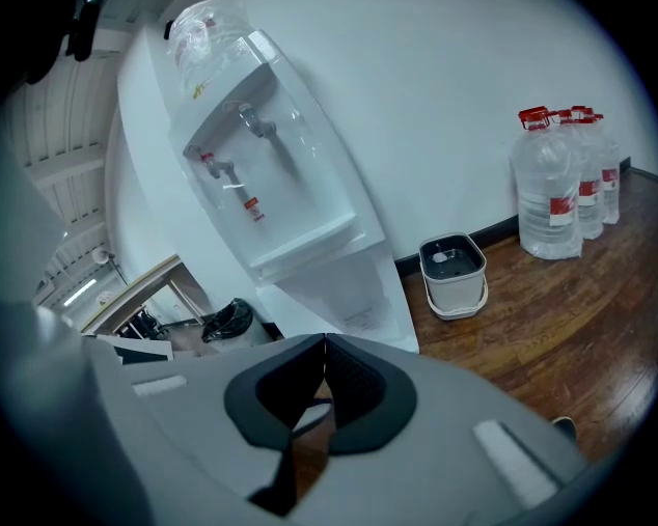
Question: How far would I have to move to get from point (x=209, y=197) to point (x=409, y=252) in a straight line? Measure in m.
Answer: 0.658m

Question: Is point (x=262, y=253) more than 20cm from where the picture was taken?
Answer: yes

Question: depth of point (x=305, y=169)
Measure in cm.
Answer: 21.9cm

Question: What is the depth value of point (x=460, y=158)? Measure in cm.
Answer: 39.6cm

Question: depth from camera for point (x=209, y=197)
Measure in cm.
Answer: 25.1cm

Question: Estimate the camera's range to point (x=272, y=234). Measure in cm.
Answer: 29.3cm

